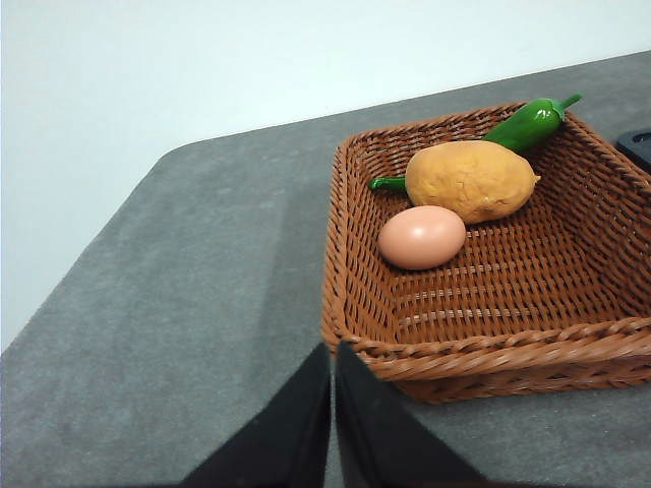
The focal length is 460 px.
Q: How far from the camera would you say the orange fruit is?
[a] 7 centimetres
[b] 32 centimetres
[c] 12 centimetres
[d] 19 centimetres
A: [b]
Q: From this photo, how wide is the pale pink egg?
[a] 29 centimetres
[b] 4 centimetres
[c] 15 centimetres
[d] 8 centimetres
A: [b]
Q: Which one is closer to the lens, the basket or the chili, in this image?
[a] the basket
[b] the chili
A: [a]
Q: Depth estimate for the pale pink egg, please.
[a] 64 centimetres
[b] 30 centimetres
[c] 134 centimetres
[d] 14 centimetres
A: [b]
